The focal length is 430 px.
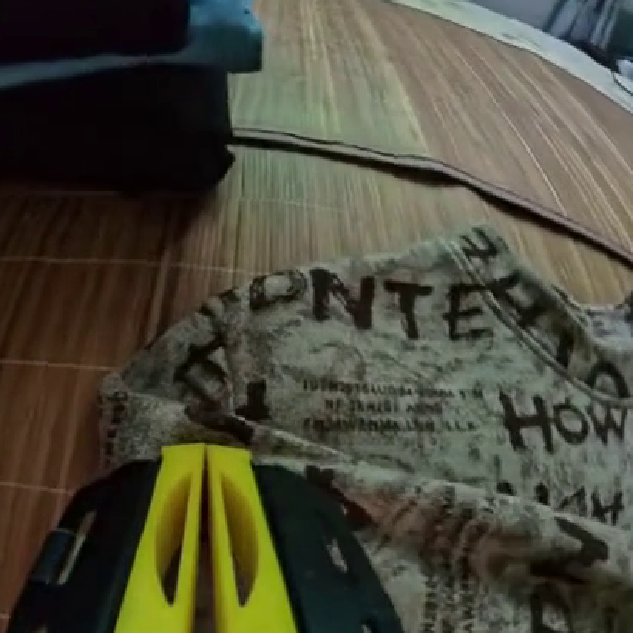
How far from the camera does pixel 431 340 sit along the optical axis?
8.69 inches

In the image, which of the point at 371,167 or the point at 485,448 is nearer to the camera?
the point at 485,448

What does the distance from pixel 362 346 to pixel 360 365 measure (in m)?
0.010

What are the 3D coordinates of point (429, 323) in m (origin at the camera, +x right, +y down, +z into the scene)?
(0.058, 0.001, 0.225)

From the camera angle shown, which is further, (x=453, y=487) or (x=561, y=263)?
(x=561, y=263)

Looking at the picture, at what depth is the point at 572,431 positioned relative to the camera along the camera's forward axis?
0.692 feet

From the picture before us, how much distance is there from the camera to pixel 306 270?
21.1 cm

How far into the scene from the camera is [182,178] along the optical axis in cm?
24.2

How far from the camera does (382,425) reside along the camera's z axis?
0.595ft

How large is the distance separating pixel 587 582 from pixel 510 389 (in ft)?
0.320

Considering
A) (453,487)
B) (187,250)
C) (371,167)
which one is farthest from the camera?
(371,167)

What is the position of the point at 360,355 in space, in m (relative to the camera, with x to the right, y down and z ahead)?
(0.020, 0.017, 0.201)

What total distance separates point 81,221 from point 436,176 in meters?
0.239

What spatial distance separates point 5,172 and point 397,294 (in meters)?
0.246

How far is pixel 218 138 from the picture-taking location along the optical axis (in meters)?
0.242

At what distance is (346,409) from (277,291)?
0.060m

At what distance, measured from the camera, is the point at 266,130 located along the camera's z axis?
0.995ft

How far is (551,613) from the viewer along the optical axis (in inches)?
5.58

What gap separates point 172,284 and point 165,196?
6.8 centimetres

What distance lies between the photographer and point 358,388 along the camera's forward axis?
0.189m

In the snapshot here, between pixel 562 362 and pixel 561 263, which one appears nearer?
pixel 562 362

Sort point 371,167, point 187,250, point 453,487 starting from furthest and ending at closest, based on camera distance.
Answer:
1. point 371,167
2. point 187,250
3. point 453,487

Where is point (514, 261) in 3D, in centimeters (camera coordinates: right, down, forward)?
(11.3, -3.6, 24.7)
